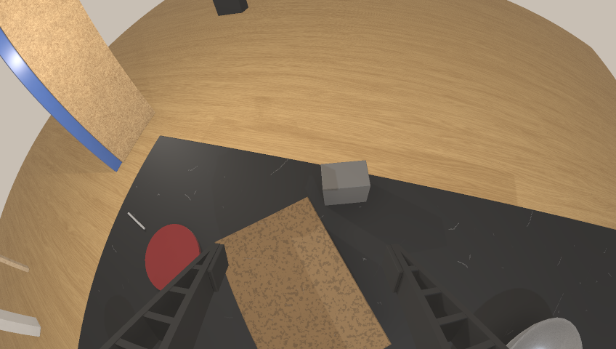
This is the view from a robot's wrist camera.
Operator: How long would a straight line from the box located at (x=298, y=286) to the block located at (x=345, y=182) be?
A) 0.233 m
B) 0.117 m
Robot: B
Operator: Could you tell me how far apart the coaster located at (x=170, y=254) and the spot at pixel (x=192, y=59) really are?
A) 2.015 m
B) 1.400 m
Robot: A
Operator: What distance is the spot at pixel (x=442, y=303) from the camera at?
A) 0.069 m
B) 0.035 m
C) 0.018 m
D) 0.009 m
Robot: A
Operator: Quick one: the box located at (x=298, y=286) nearer the lens than the coaster located at (x=170, y=254)?
A) Yes
B) No
Robot: A
Operator: Quick one: the spot at pixel (x=187, y=123) or the block located at (x=345, y=182), which is farther out from the camera?
A) the block located at (x=345, y=182)
B) the spot at pixel (x=187, y=123)
Robot: B
Operator: how far behind the spot at pixel (x=54, y=79), depth-wise, is the spot at pixel (x=277, y=68)?
A) 0.433 m
B) 0.226 m
C) 0.828 m
D) 0.118 m
Robot: C
